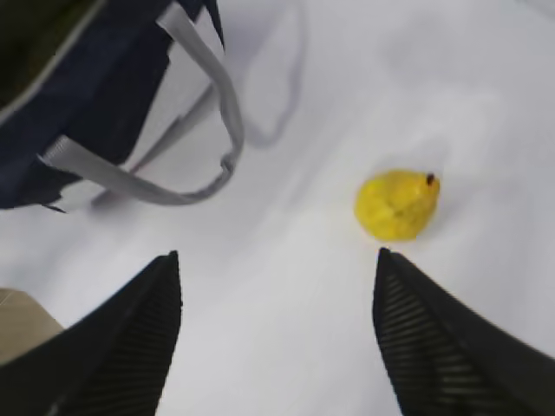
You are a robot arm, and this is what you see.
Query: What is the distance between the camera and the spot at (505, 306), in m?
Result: ~0.44 meters
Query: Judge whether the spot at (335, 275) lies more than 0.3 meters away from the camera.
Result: yes
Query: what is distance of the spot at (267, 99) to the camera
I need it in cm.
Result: ~51 centimeters
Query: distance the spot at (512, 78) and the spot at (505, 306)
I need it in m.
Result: ~0.26 meters
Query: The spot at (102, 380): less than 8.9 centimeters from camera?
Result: yes
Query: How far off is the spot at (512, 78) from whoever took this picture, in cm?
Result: ~50 centimeters
